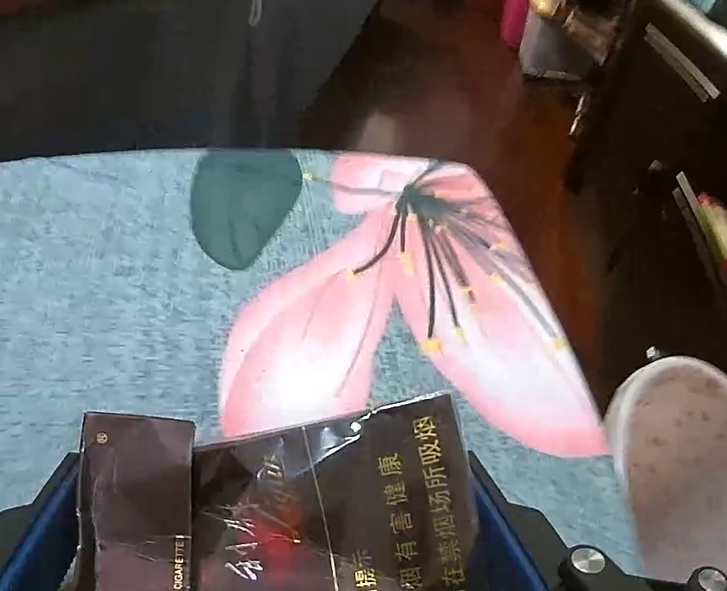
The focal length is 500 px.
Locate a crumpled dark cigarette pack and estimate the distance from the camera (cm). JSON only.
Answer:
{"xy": [275, 535], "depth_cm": 8.8}

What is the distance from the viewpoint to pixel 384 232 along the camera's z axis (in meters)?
0.198

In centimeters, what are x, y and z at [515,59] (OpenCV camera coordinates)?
(70.3, -102.0, 192.1)

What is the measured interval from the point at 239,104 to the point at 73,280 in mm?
441

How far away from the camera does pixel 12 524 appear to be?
0.066 m

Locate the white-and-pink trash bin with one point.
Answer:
(694, 479)

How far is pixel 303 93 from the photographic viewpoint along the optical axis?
824mm

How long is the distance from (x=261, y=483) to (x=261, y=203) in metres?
0.126

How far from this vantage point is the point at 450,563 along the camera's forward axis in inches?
3.38

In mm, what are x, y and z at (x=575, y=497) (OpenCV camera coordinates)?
(72, 63, 143)

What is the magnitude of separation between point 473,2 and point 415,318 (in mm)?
2589

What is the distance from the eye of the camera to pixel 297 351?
15.3 cm

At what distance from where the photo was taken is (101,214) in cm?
17.1

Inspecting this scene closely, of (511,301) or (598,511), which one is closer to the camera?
(598,511)

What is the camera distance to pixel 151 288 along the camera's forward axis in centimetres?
15.5

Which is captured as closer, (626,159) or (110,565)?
(110,565)

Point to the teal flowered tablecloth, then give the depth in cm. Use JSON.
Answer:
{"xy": [33, 269], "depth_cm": 14.8}

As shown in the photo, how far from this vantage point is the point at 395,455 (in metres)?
0.099
